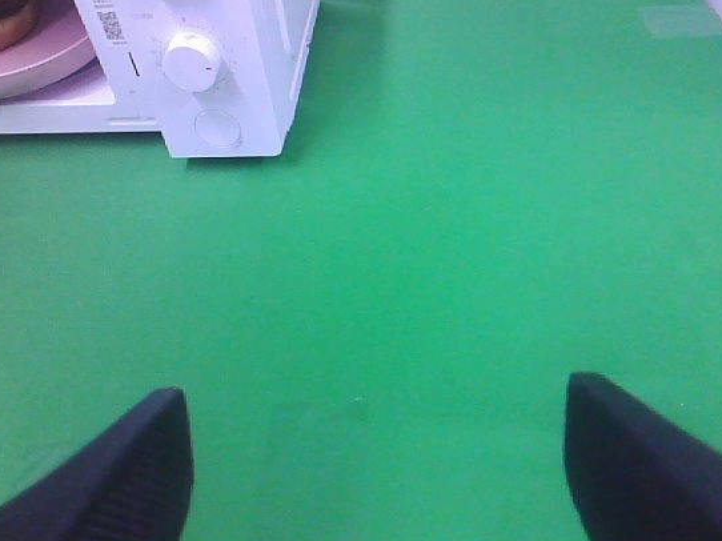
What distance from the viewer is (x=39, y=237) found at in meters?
0.51

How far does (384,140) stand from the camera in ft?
1.80

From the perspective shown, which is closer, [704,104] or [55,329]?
[55,329]

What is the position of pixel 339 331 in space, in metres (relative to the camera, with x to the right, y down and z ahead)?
(-0.014, 0.039, 0.432)

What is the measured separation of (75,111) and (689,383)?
1.608 feet

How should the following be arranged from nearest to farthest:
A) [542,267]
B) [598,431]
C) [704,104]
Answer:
1. [598,431]
2. [542,267]
3. [704,104]

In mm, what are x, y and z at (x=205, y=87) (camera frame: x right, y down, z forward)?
(-108, -128, 463)

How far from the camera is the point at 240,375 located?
417 millimetres

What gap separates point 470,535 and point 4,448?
0.891 feet

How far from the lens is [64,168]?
0.56 meters

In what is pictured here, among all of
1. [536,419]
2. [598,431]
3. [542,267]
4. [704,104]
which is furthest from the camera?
[704,104]

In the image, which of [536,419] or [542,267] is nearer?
[536,419]

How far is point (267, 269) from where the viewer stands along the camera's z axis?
47.0cm

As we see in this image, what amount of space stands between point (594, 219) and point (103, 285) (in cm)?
35.3

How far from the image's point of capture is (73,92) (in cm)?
55.0

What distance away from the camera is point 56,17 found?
0.58 m

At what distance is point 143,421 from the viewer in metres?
0.10

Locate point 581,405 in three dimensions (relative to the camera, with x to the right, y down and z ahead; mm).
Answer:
(37, 23, 113)

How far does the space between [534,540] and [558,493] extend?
28mm

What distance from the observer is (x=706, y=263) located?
44.8 centimetres

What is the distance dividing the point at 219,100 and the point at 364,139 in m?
0.13

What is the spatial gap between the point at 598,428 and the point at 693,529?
26mm
